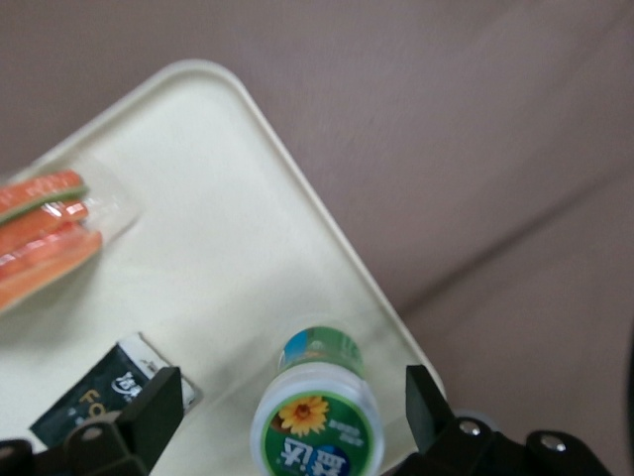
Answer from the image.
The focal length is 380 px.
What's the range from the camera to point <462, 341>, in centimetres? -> 23.3 cm
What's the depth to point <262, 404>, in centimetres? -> 15.8 cm
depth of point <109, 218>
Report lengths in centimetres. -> 23.3 cm
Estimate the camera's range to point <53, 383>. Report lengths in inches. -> 9.5 in
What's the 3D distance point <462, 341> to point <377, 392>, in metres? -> 0.060 m
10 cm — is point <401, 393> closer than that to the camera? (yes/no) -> no
